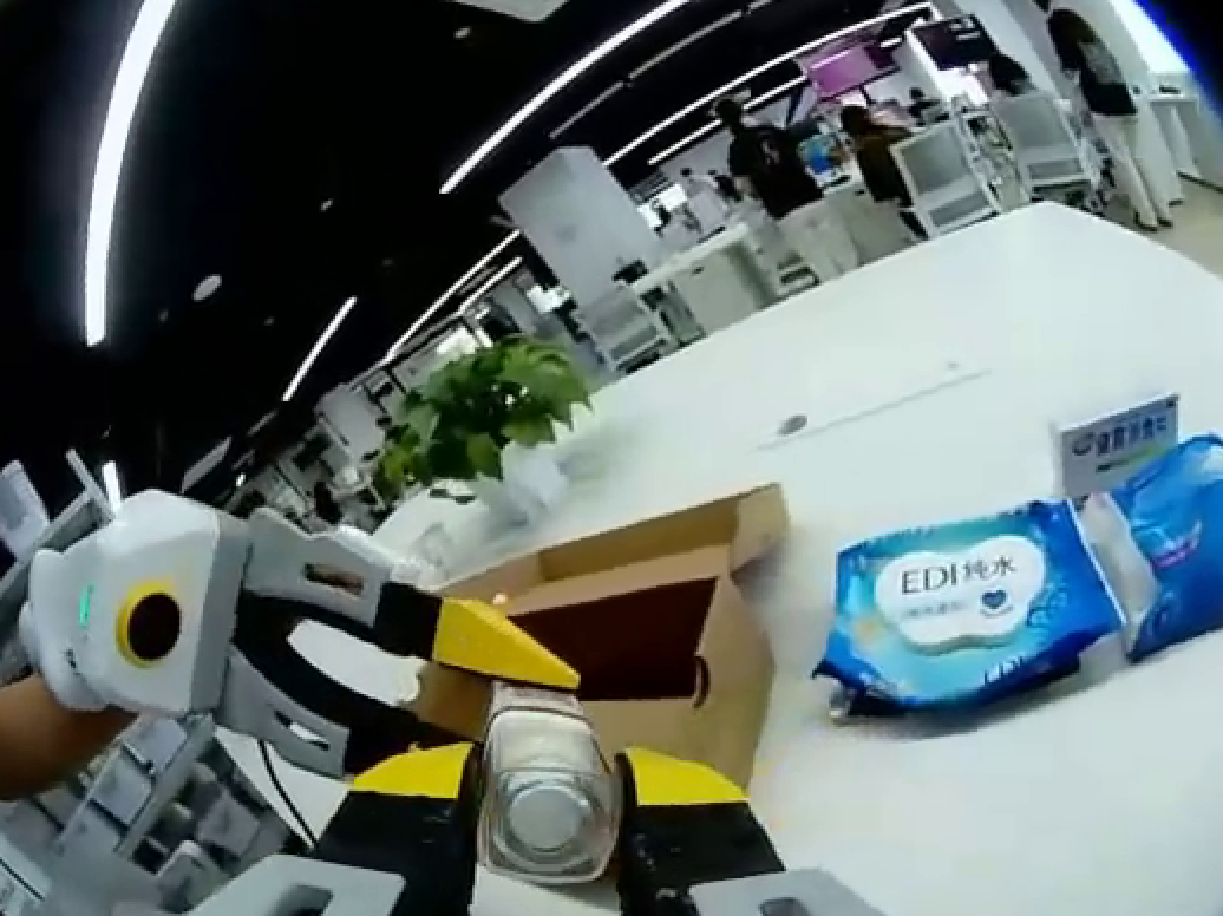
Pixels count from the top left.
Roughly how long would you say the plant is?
~37.0 cm.

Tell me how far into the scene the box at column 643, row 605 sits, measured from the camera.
~32.4 cm.

